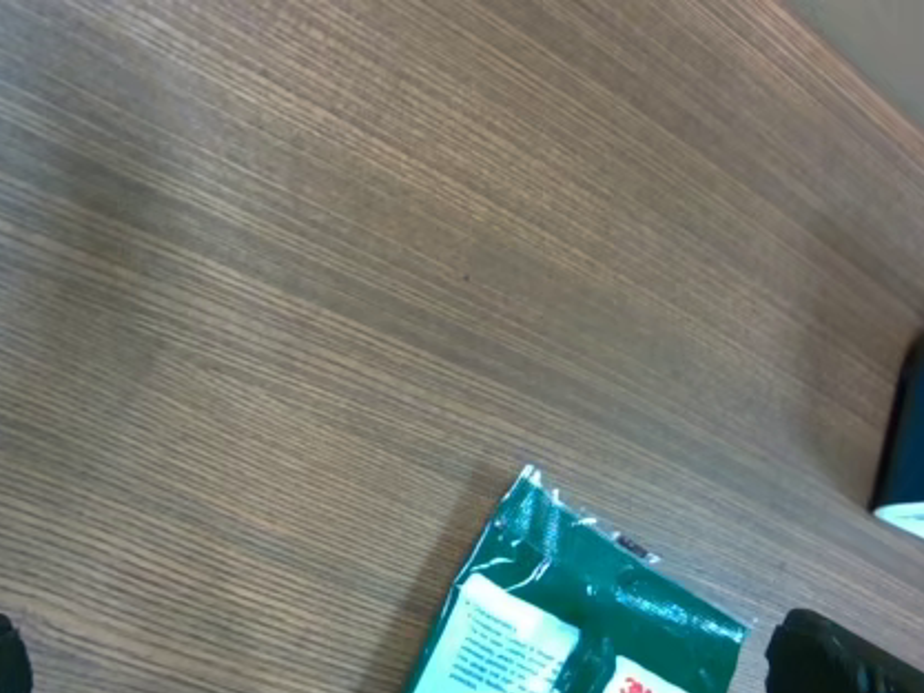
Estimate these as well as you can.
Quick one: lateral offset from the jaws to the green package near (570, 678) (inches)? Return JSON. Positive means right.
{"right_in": 2.6}

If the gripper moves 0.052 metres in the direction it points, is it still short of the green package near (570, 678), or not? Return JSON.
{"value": true}

